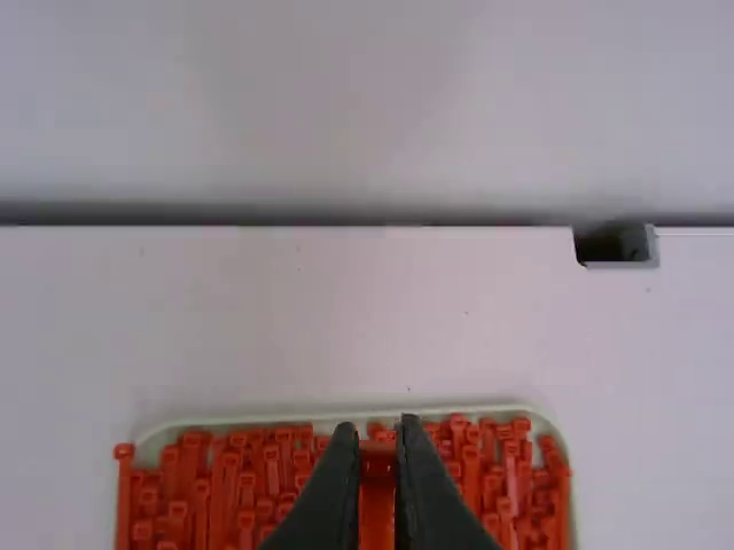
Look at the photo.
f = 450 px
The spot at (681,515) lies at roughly 29.2 centimeters from the camera.
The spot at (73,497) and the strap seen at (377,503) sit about 24.7 centimeters from each other.
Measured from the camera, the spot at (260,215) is 32.7 centimeters away.
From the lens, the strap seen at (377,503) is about 8.0 centimeters away.
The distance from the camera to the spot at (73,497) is 24.4 centimeters.
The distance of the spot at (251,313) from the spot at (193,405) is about 6.3 centimeters.
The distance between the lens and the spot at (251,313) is 28.1 centimeters.
